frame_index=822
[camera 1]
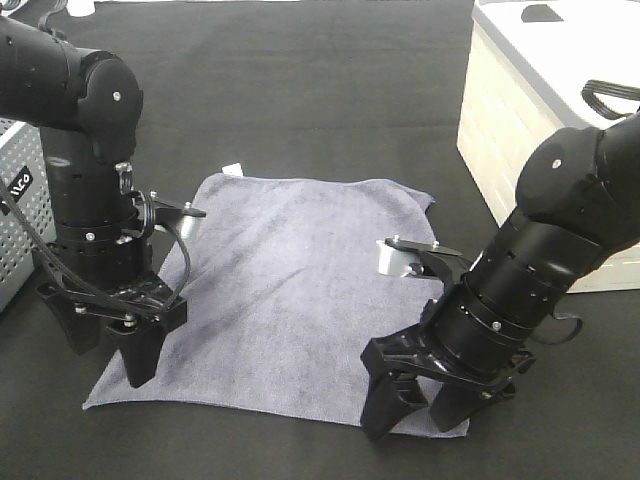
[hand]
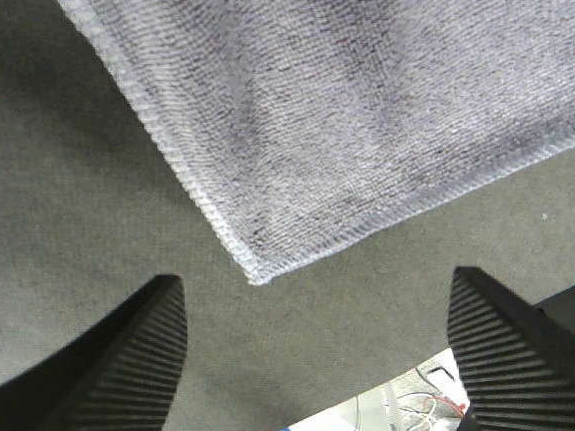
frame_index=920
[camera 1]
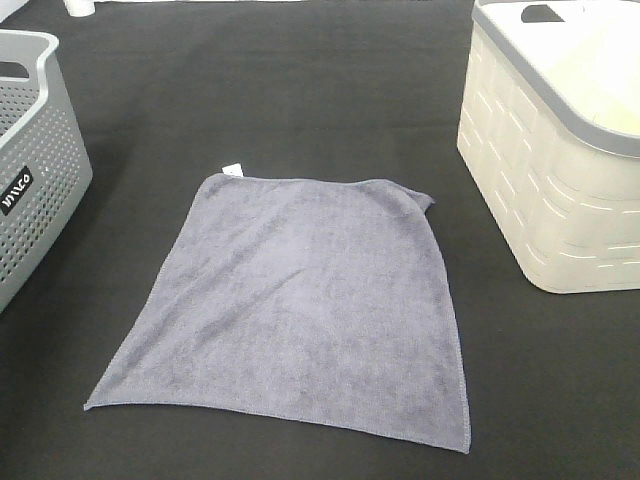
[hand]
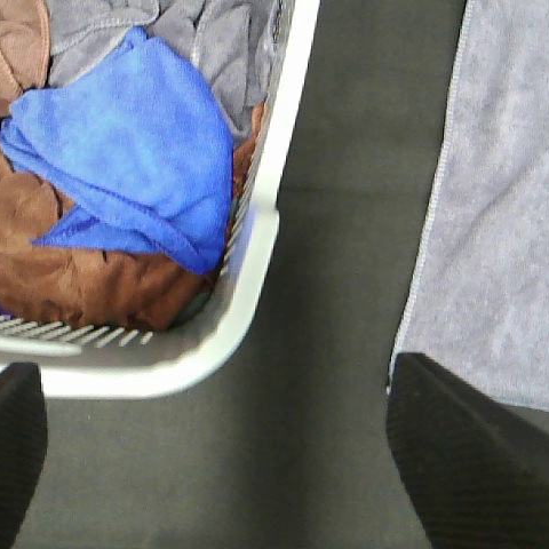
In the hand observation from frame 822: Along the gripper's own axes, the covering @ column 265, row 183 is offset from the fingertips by 1.4 centimetres to the left, 1.8 centimetres up and 3.7 centimetres forward.
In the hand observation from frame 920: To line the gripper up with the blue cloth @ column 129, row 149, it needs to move 4.8 centimetres to the left.
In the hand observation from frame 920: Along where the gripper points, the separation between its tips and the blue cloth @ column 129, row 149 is 25.2 centimetres.
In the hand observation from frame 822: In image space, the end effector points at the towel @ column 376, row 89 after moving up.
